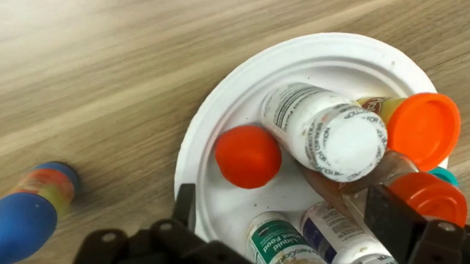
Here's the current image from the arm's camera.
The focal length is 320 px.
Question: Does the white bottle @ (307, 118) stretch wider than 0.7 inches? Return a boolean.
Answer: True

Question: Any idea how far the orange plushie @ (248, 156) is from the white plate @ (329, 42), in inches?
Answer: ~3.6 inches

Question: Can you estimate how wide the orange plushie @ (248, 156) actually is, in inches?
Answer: ~1.7 inches

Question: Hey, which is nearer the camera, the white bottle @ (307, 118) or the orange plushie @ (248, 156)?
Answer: The white bottle

